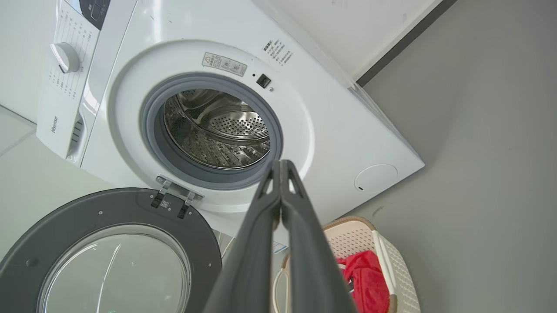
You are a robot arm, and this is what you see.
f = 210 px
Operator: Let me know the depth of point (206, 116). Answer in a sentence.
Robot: Measured from the camera, point (206, 116) is 90.9 centimetres away.
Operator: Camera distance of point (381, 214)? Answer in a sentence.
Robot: Seen from the camera, point (381, 214) lies at a depth of 61.3 centimetres.
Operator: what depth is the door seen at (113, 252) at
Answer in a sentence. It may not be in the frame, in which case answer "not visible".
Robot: By my estimate, the door seen at (113, 252) is 48.2 centimetres from the camera.
